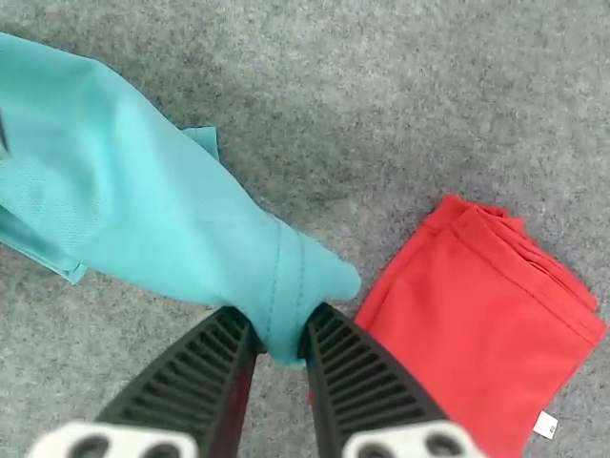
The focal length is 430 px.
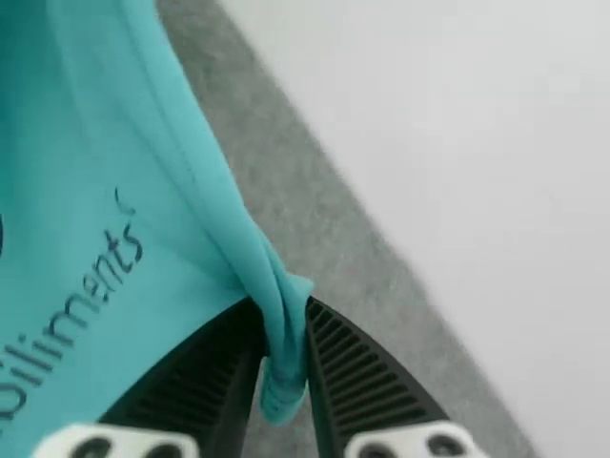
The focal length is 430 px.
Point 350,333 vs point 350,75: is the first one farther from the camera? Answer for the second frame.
No.
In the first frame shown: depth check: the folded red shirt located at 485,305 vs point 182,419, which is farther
folded red shirt located at 485,305
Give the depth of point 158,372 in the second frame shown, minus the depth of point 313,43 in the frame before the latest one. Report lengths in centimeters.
-18.3
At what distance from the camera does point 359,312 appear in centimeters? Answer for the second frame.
31.4
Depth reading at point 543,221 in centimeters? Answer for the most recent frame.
31.2
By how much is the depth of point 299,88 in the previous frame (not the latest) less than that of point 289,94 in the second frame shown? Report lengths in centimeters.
5.0
